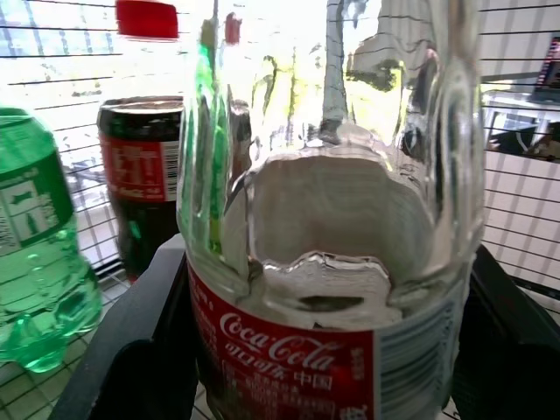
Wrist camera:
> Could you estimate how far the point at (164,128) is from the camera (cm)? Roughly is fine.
I'd say 17 cm.
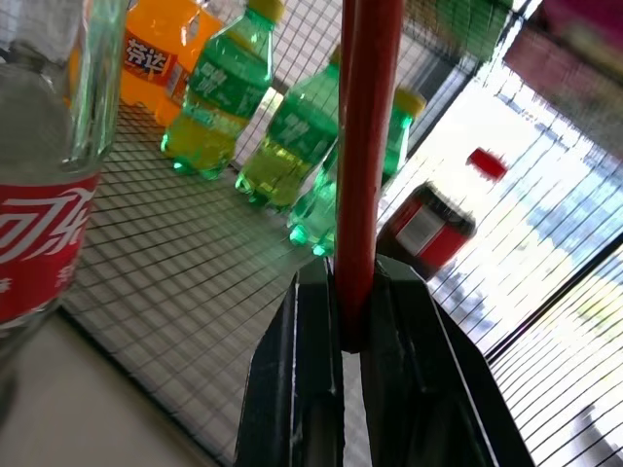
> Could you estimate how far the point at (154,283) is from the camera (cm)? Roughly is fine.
I'd say 21 cm.
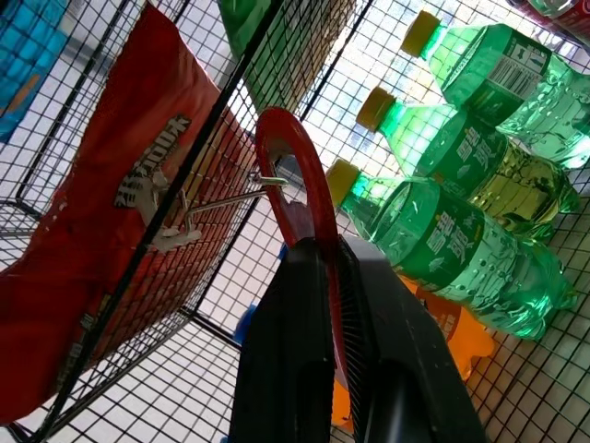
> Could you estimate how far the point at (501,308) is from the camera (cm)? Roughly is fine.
I'd say 21 cm.
